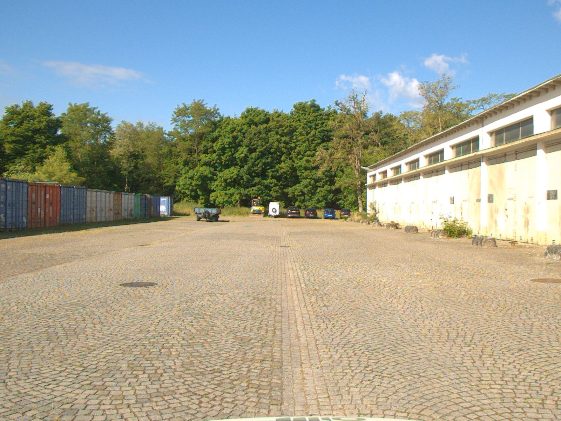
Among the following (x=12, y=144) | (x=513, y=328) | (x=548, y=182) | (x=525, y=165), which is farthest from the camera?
(x=12, y=144)

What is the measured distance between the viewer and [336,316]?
26.4 ft

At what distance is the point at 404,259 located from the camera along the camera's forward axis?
53.4 feet

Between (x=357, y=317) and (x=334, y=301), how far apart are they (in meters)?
1.42

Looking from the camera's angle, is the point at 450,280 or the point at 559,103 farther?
the point at 559,103

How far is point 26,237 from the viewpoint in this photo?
84.9ft

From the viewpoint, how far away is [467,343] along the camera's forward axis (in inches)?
248

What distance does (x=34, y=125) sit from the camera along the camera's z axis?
72.4 metres

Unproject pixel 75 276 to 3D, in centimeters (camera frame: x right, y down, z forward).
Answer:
(-443, 136, 1230)

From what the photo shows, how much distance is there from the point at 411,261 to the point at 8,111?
70368 mm

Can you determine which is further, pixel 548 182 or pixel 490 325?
pixel 548 182

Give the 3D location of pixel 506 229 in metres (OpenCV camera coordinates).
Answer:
(9.94, 0.82, 24.73)

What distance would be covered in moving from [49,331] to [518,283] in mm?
8384

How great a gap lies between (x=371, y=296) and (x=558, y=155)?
44.9ft

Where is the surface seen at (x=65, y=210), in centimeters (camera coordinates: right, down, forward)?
(-1416, -1, 3746)

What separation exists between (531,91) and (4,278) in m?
18.6

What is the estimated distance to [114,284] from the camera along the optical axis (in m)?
11.1

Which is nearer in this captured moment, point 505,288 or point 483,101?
point 505,288

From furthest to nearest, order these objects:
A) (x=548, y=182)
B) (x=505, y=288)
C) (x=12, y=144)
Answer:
1. (x=12, y=144)
2. (x=548, y=182)
3. (x=505, y=288)

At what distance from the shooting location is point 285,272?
1388 cm

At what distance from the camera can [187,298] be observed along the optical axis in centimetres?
938

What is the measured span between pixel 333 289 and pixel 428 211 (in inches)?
1119

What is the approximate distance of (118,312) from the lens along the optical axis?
8.07 meters
